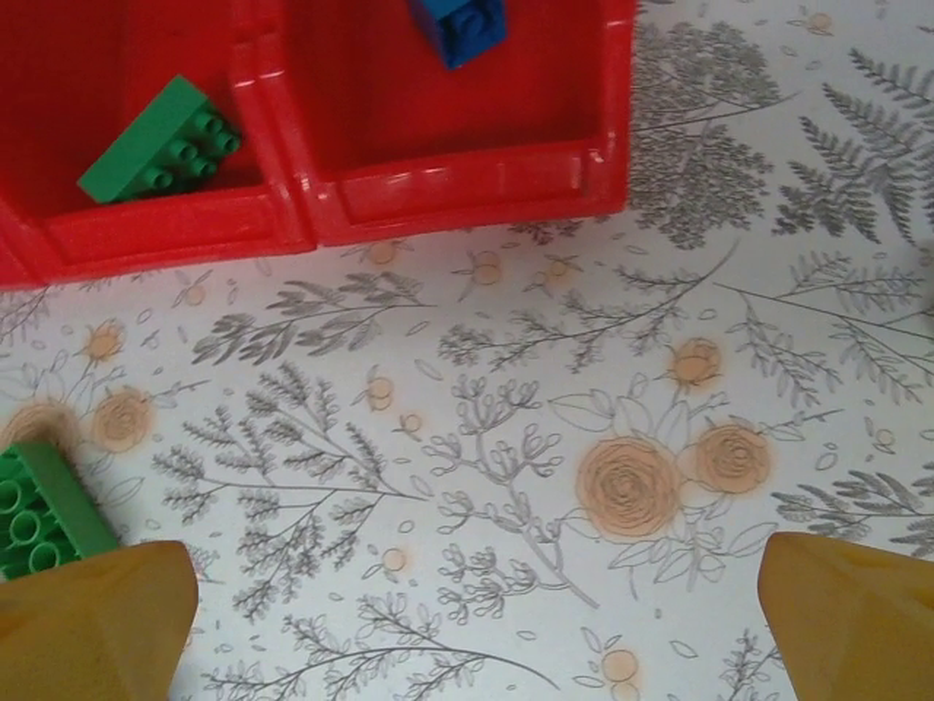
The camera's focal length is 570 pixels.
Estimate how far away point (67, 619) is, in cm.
6.7
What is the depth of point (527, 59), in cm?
25.7
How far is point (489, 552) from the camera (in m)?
0.22
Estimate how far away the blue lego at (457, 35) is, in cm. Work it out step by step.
Actual size ≈ 3.6 cm
Edges: (426, 35), (505, 35)
Apparent size = 505 - 426 = 79 px
Distance from the camera = focal length · actual size / apparent size = 570 · 3.6 / 79 = 26.0 cm
